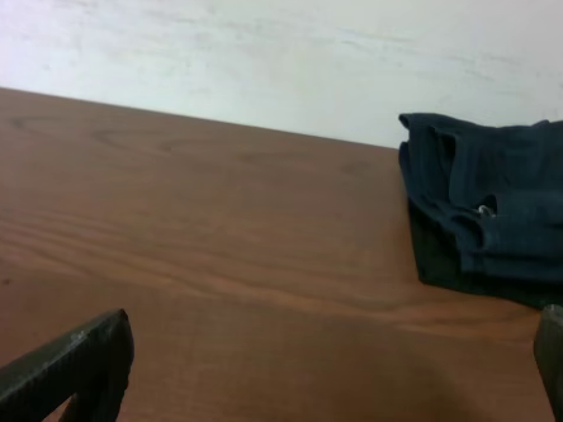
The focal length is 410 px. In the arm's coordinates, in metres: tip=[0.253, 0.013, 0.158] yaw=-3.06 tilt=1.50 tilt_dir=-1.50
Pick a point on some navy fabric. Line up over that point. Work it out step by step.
Navy fabric: at (538, 236)
Where the gripper would land: below the image
Offset right in the image ≈ 0.184 m
Offset up in the image ≈ 0.218 m
Image right, in the arm's axes = (cos(yaw), sin(yaw)) = (cos(-3.06), sin(-3.06)) = (-0.997, -0.082)
Image up, in the arm's axes = (-sin(yaw), cos(yaw)) = (0.082, -0.997)
Move = offset right · image right + offset up · image up = 0.184 · (-0.997, -0.082) + 0.218 · (0.082, -0.997) = (-0.166, -0.232) m
Target = tip + move = (0.253, 0.013) + (-0.166, -0.232) = (0.087, -0.219) m
Distance to move = √((-0.166)² + (-0.232)²) = 0.285 m
Lined up already (within 0.02 m)? 0.285 ≥ 0.02, so no
